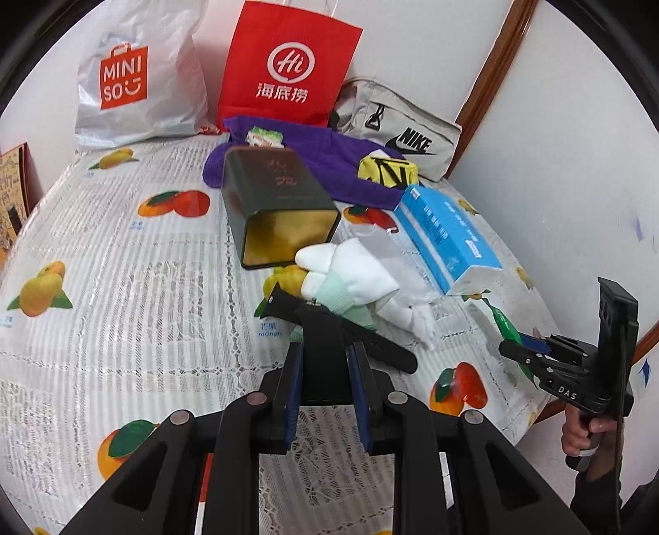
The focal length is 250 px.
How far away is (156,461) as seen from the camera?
1.75 inches

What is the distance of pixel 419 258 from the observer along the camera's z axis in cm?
30.9

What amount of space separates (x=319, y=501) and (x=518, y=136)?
90.5cm

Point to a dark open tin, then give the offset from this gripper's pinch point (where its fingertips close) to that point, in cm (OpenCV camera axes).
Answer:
(280, 205), offset (-3.2, -9.3, 4.5)

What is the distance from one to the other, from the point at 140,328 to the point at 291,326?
0.115 meters

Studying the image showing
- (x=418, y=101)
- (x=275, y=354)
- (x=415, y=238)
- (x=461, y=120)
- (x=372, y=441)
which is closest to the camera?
(x=372, y=441)

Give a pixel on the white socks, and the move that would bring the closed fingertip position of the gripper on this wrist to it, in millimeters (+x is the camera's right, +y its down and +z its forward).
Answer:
(349, 284), offset (18, -36, 60)

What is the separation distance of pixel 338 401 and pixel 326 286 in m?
0.107

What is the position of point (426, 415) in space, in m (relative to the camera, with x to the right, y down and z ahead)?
(0.030, 0.039, 0.064)

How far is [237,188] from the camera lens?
18.7 cm

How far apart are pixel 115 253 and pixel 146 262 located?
0.038 meters

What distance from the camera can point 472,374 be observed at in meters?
0.215

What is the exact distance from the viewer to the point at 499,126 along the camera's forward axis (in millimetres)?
537

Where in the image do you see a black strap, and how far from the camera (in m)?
(329,329), 0.127 m

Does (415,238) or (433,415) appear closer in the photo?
(433,415)

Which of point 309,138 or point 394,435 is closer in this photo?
point 394,435

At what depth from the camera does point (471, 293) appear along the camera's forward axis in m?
0.298

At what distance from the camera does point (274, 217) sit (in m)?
0.177

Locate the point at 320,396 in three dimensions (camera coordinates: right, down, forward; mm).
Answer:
(-2, 47, 100)

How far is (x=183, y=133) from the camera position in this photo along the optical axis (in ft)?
1.058
